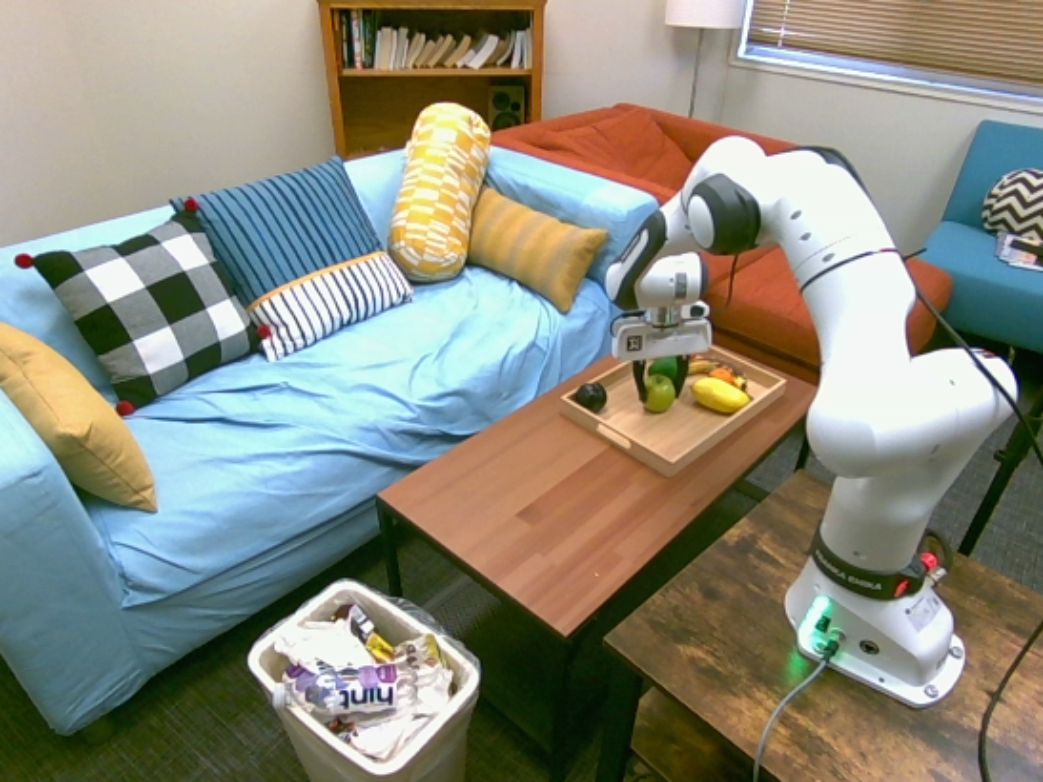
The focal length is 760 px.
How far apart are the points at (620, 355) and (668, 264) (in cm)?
22.5
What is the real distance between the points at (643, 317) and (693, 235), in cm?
33.8
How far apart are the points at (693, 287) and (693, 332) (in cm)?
18.3
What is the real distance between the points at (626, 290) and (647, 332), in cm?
18.6
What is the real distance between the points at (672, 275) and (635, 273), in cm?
8.9
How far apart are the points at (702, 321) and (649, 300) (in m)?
0.20
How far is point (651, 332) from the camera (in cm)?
147.4
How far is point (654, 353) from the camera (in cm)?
149.3
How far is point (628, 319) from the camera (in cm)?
147.0
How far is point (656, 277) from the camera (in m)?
1.31
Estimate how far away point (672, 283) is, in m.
1.32
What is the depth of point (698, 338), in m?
1.50
